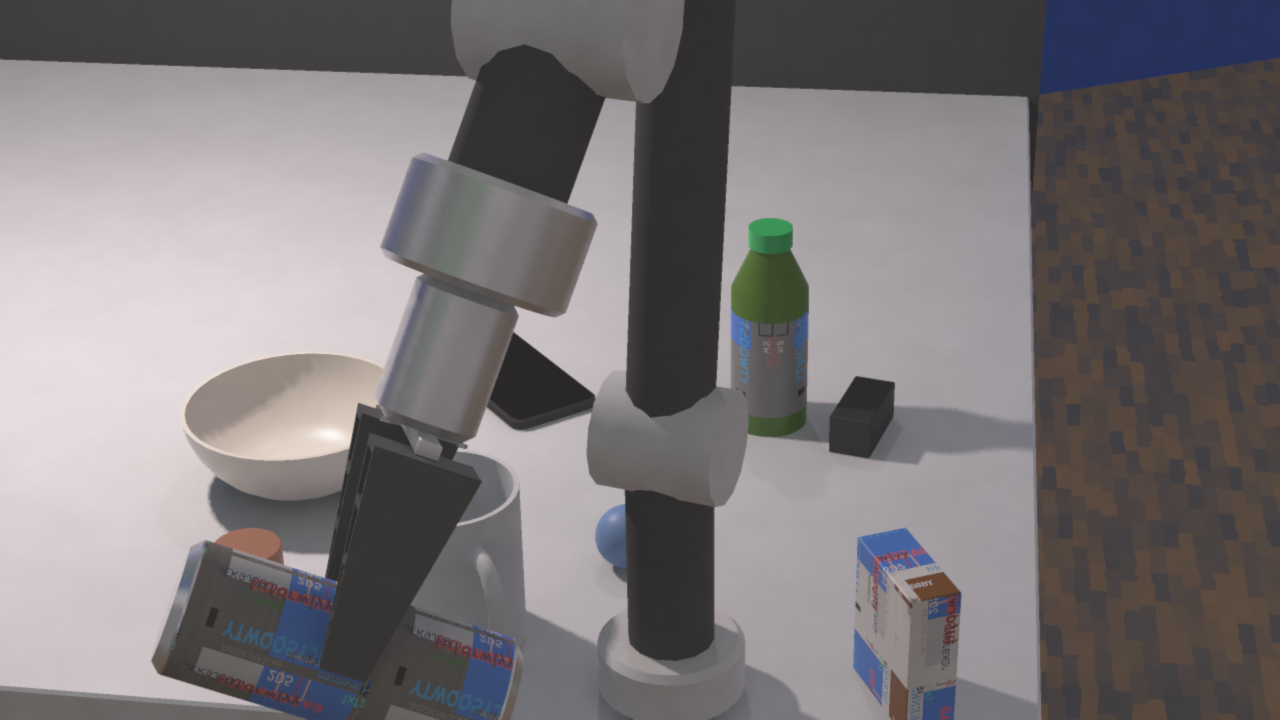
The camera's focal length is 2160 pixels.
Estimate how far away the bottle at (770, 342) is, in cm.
151.6
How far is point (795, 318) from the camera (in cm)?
145.5
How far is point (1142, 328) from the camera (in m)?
3.36
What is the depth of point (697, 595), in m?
1.19
